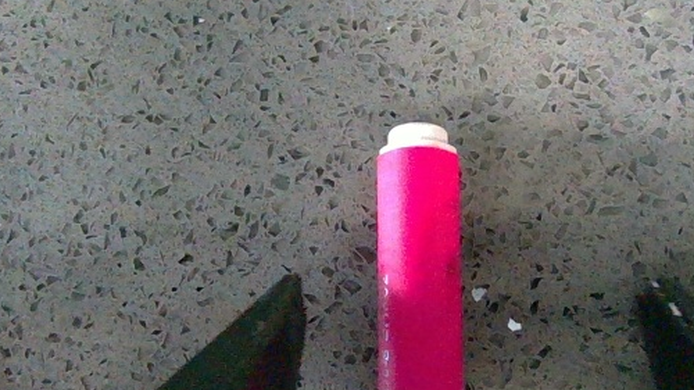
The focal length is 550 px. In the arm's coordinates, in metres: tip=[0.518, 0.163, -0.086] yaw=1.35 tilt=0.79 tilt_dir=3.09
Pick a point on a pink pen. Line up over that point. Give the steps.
Pink pen: at (419, 172)
Spot straight below the gripper: (461, 293)
Offset right in the image ~ -0.007 m
Offset up in the image ~ 0.021 m
Image right, in the arm's axes = (cos(yaw), sin(yaw)) = (cos(1.35), sin(1.35)) = (0.219, 0.976)
Image up, in the arm's axes = (-sin(yaw), cos(yaw)) = (-0.976, 0.219)
Move = offset right * image right + offset up * image up = -0.007 * (0.219, 0.976) + 0.021 * (-0.976, 0.219) = (-0.022, -0.002) m
New position = tip + move = (0.518, 0.163) + (-0.022, -0.002) = (0.496, 0.161) m
Length of the move = sqrt((-0.022)**2 + (-0.002)**2) = 0.022 m
Lined up before the move (within 0.02 m)? 0.022 >= 0.02, so no
